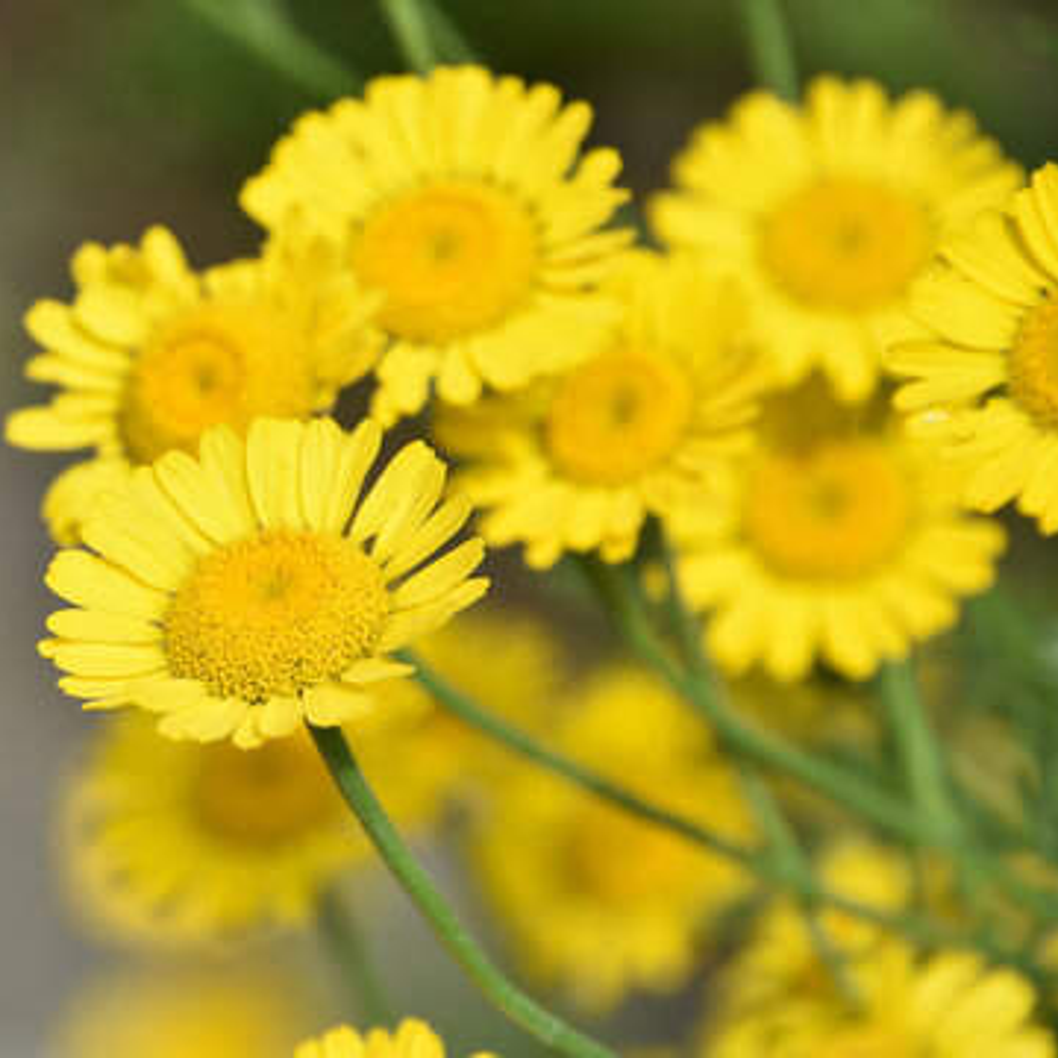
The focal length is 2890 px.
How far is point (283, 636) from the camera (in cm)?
21.3
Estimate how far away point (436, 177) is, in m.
0.249
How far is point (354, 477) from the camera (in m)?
0.219
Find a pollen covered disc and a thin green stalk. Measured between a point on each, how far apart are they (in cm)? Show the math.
Pollen covered disc: at (274, 615), depth ~ 21.4 cm
Thin green stalk: at (568, 765), depth ~ 23.2 cm
Offset across the image ~ 2.7 cm
Depth offset = 23.2 - 21.4 = 1.8 cm
Straight-line distance = sqrt(offset across the image**2 + depth offset**2) = sqrt(2.7**2 + 1.8**2) = 3.2 cm
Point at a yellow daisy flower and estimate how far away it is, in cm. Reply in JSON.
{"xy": [260, 583], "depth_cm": 22.1}
